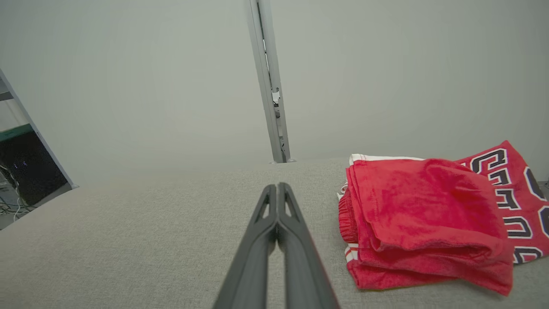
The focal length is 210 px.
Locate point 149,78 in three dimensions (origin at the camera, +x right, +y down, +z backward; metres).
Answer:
(-0.427, -0.259, -0.724)

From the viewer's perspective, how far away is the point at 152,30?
25.93 inches

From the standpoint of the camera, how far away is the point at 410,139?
28.32 inches

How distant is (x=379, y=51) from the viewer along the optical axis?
0.619 meters

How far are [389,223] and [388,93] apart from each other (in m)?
0.572

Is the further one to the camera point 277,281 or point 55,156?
point 55,156

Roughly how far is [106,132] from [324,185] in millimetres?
896

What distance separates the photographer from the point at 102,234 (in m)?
0.355

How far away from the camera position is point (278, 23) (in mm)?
628

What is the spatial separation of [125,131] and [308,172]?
0.768 meters

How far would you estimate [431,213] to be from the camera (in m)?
0.222

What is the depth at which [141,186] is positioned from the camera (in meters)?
0.520

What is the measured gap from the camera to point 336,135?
0.754 m

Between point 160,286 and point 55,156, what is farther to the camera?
point 55,156

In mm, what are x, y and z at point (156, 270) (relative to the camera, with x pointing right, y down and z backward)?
(-150, 151, -268)

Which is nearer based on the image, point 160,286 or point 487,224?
point 487,224

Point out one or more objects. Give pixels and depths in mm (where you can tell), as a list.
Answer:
- table (128,240): 327 mm
- garment (424,219): 220 mm
- dark cabinet (25,171)

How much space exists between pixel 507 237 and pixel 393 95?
575 millimetres
